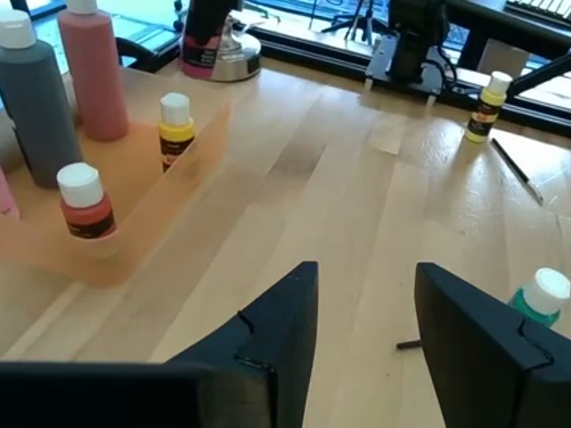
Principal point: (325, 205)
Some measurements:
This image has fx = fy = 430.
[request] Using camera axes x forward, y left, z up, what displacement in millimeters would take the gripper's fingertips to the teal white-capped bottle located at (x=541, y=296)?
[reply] (191, -141, -45)
